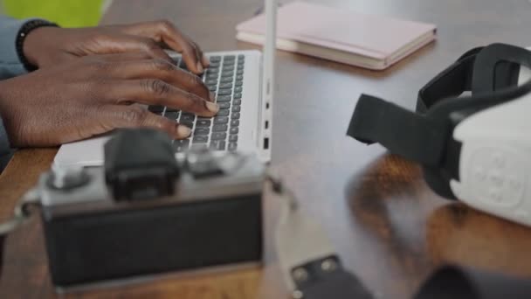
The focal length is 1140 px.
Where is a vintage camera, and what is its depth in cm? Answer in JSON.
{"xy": [150, 212], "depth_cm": 69.4}
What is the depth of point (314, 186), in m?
0.832
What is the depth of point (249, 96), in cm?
94.5
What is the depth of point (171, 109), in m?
0.924
